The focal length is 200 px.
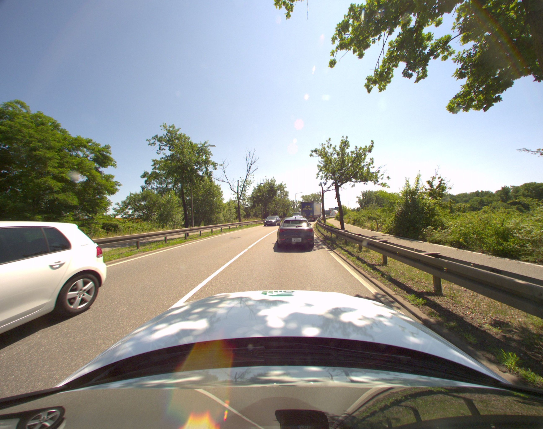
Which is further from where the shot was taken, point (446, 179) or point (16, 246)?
point (446, 179)

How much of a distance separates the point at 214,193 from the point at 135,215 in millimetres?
12182

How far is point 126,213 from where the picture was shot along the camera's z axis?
30576 millimetres

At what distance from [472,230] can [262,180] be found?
33283 millimetres

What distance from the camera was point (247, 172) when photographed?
2627 centimetres

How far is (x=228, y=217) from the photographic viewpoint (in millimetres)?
34466

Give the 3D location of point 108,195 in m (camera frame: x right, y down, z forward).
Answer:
(-16.00, -1.73, 19.46)

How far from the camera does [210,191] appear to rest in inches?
1071

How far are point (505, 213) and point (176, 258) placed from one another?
81.0 ft

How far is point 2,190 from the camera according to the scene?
15844 mm

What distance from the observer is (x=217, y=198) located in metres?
27.1

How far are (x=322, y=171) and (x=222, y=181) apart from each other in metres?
13.8

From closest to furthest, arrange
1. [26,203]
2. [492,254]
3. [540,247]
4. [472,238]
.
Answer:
[540,247] < [492,254] < [472,238] < [26,203]

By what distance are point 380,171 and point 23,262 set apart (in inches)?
588

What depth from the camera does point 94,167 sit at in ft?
58.3

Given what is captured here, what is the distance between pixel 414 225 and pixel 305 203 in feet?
97.3

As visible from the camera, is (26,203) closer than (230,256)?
No

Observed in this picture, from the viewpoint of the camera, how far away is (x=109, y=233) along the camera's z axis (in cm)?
397

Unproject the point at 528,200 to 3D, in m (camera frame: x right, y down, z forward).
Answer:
(9.06, -0.45, 7.27)

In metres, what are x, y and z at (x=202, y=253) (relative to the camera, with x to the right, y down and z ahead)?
(-3.01, 1.62, 8.39)

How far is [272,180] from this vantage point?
37.1 metres

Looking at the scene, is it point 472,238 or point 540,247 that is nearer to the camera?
point 540,247

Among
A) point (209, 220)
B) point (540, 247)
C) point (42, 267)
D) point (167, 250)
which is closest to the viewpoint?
point (42, 267)
